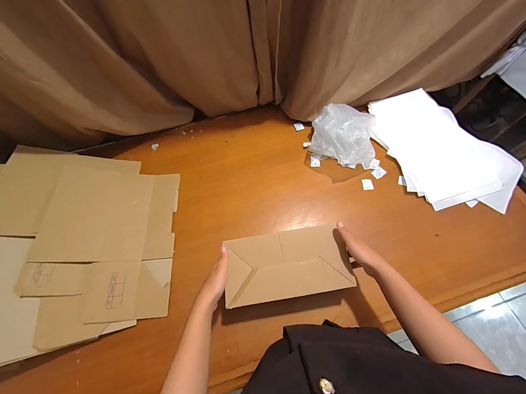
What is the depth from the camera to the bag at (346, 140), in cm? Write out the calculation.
Edge pixels: (308, 150), (374, 150)
Physical span across the view ≈ 20.1 cm
Apparent span = 374 - 308 = 66 px
Focal length ≈ 220 px
Depth = focal length · physical span / apparent span = 220 · 20.1 / 66 = 67.0 cm
